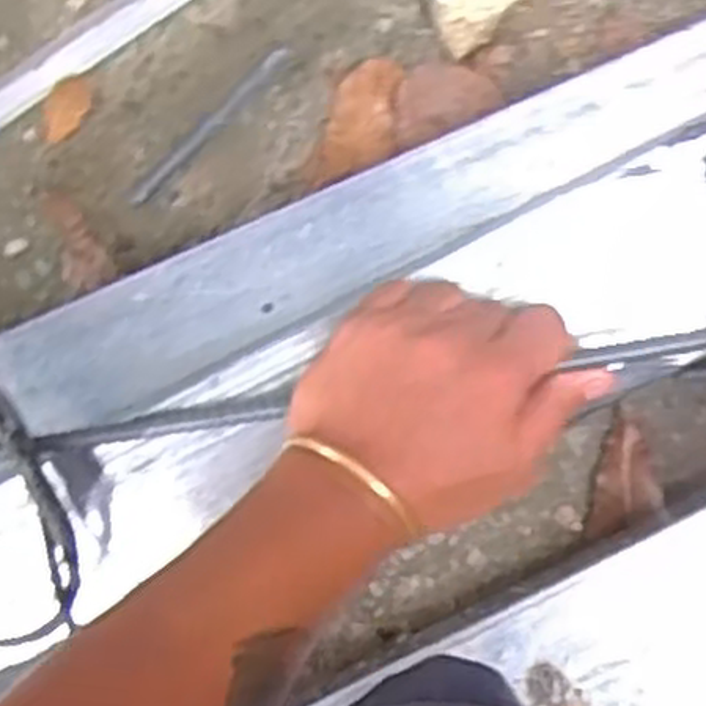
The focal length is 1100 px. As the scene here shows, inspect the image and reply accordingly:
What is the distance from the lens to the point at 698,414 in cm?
59.9

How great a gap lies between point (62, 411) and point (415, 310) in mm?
213

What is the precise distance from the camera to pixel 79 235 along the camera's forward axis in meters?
0.635

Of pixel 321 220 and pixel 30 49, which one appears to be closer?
pixel 321 220

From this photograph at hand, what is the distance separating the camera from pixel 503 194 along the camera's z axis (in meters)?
0.579

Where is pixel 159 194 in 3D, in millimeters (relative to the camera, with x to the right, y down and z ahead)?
(-113, -93, 645)

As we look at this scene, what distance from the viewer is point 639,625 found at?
0.555 metres

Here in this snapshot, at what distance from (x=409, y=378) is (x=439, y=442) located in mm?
31

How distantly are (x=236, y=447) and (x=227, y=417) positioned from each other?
20 millimetres

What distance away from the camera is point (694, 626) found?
55.4 centimetres

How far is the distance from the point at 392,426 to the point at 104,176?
28.1 centimetres

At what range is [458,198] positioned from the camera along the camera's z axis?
579mm

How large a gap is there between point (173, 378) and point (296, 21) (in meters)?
0.227

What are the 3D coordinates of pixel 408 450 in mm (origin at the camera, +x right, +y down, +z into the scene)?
(23, 40, 458)

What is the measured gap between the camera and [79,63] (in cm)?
65.4

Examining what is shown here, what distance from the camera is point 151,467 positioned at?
536mm

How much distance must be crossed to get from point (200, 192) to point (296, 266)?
4.06 inches

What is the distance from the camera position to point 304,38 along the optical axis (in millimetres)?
646

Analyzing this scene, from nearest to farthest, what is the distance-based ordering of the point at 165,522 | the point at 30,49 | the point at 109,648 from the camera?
the point at 109,648 → the point at 165,522 → the point at 30,49

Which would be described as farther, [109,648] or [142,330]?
[142,330]

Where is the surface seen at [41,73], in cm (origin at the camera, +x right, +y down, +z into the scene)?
(-18.6, -16.8, 65.8)

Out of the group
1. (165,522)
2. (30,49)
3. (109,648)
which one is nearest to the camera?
(109,648)

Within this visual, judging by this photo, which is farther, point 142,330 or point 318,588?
point 142,330
